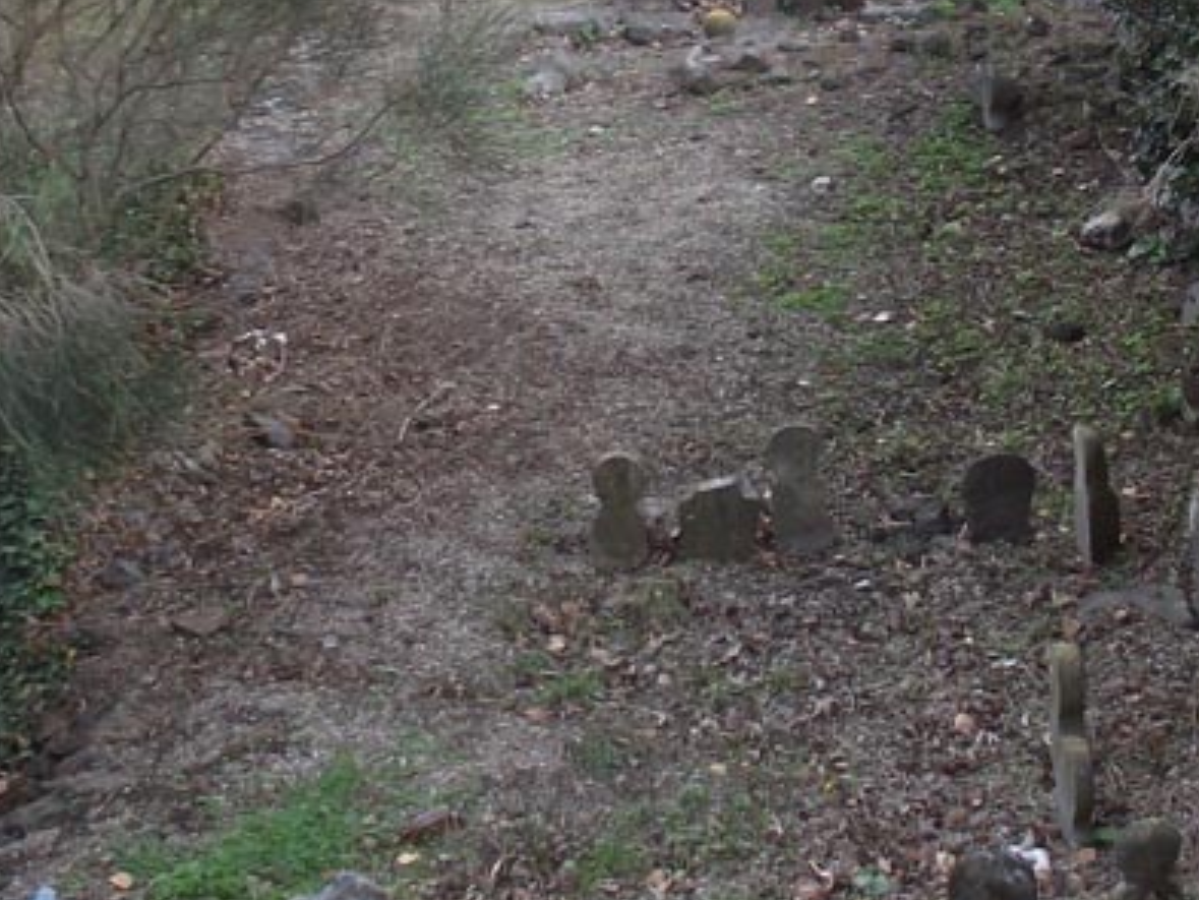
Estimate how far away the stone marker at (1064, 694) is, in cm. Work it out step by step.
Edge pixels: (1066, 641), (1067, 735)
Real size parallel to the image plane ~ 28.3 cm
Apparent size = sqrt((1067 - 1066)**2 + (735 - 641)**2) = 94 px
Focal length ~ 2560 px
Depth = focal length * real size / apparent size = 2560 * 28.3 / 94 = 770.7 cm
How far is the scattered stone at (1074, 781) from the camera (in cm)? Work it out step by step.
Edge pixels: (1072, 732), (1076, 843)
Real size parallel to the image plane ~ 31.7 cm
Apparent size = sqrt((1076 - 1072)**2 + (843 - 732)**2) = 111 px
Depth = focal length * real size / apparent size = 2560 * 31.7 / 111 = 731.1 cm
